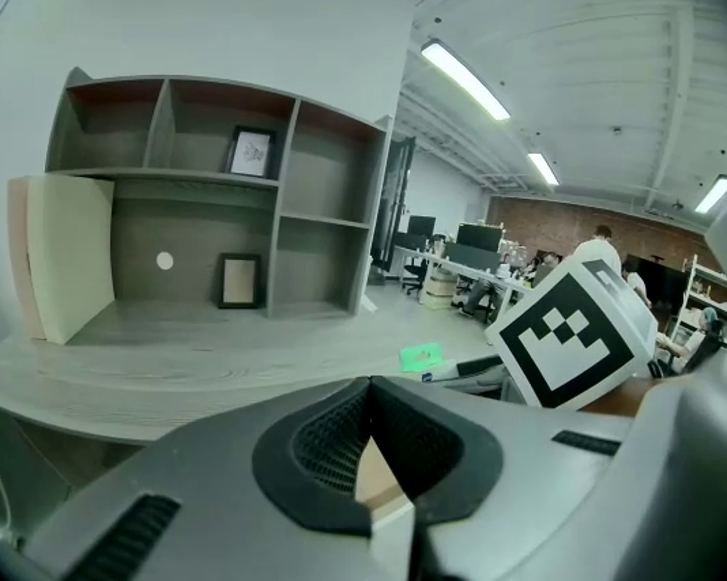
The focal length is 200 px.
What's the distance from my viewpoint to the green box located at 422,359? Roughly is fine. 23 cm
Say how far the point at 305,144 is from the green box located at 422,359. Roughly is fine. 62 cm
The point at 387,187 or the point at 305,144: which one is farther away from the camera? the point at 387,187
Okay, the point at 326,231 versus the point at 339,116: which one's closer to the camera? the point at 339,116
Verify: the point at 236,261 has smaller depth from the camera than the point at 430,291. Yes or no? yes
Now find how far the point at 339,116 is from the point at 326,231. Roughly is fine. 33 cm
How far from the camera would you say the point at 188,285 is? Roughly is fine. 48 cm
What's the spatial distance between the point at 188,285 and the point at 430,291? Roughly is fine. 291 cm
